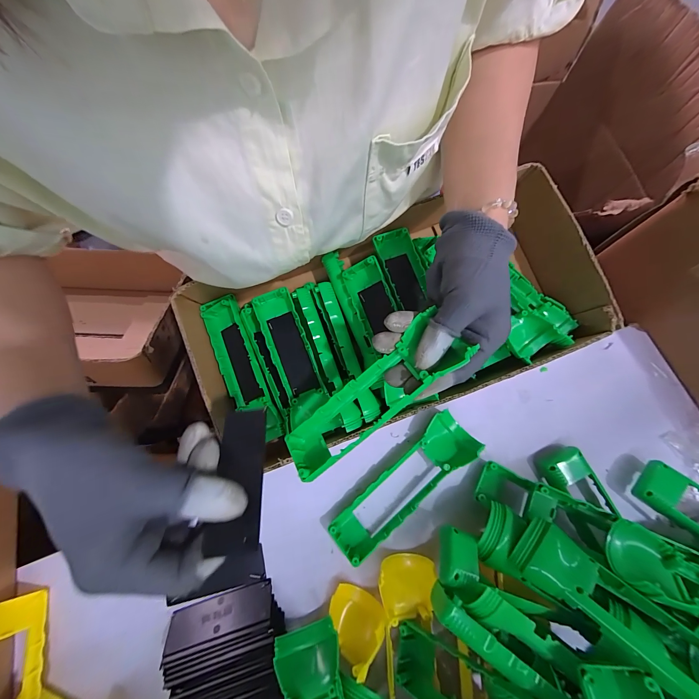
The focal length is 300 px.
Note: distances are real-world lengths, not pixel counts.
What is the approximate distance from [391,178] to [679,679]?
1.173 feet

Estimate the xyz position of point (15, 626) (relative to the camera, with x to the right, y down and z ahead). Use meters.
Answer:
(-0.288, 0.239, 0.254)

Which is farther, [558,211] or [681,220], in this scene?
[558,211]

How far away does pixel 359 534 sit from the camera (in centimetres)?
28.2

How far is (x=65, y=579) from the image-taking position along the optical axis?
0.284m

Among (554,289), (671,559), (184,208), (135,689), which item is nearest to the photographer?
(184,208)

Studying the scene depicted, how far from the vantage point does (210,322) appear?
34.3cm

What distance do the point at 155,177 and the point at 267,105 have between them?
0.076 m

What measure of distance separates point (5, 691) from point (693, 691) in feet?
1.651

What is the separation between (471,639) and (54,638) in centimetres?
35.2

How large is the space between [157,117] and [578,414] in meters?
0.422

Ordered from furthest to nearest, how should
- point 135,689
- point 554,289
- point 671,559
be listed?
point 554,289, point 135,689, point 671,559

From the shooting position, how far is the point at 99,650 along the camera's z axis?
0.866ft

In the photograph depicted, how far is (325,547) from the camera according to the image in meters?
0.284

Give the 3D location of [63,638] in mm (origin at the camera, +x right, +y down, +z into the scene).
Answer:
(-253, 255, 261)

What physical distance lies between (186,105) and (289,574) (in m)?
0.363

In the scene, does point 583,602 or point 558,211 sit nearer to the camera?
point 583,602

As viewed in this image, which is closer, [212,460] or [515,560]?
[212,460]

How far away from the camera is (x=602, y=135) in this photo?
755mm

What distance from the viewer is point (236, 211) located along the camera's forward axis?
19.7cm

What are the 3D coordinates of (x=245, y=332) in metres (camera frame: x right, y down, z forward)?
(-0.114, -0.019, 0.325)

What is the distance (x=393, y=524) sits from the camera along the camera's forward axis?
273 mm

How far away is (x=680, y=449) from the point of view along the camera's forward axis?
29.7cm
